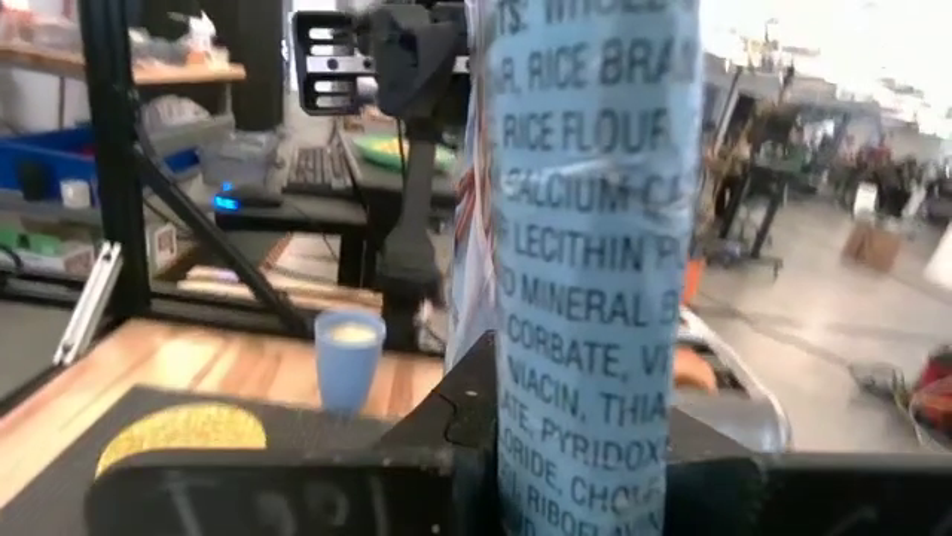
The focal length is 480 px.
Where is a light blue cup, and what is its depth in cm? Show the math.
Position in the image: (348, 359)
Endpoints: (350, 310), (350, 413)
Apparent size = 413 - 310 = 103 px
True size ≈ 12.2 cm
Depth = focal length * true size / apparent size = 480 * 12.2 / 103 = 56.9 cm
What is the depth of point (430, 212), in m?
0.658
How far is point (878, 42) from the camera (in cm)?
378.7
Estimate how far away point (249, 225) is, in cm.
98.8
